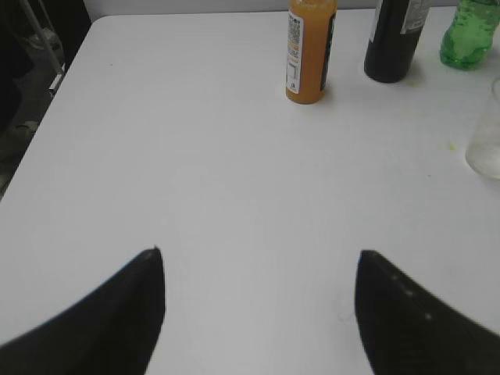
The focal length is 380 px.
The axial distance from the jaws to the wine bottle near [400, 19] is 38.7 centimetres.
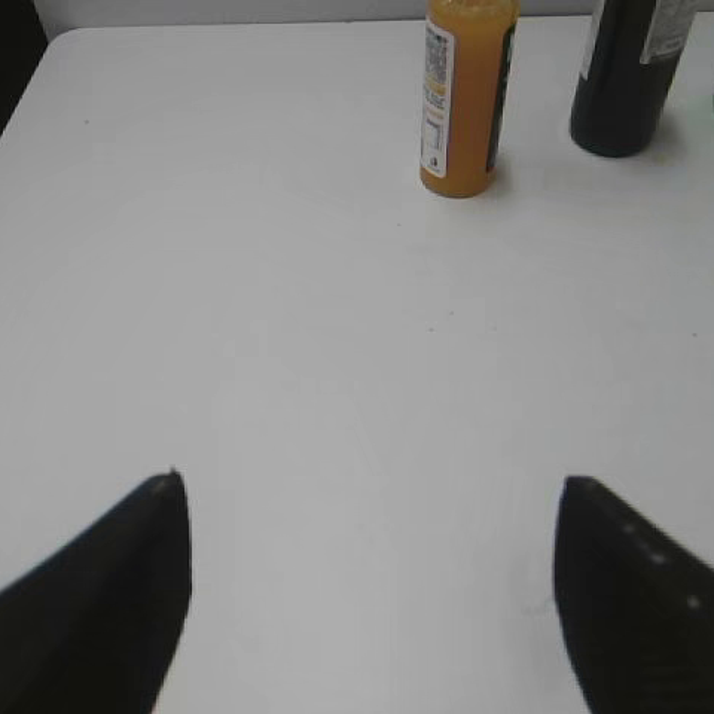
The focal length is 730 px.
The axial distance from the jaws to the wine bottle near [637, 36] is 38.6 centimetres.
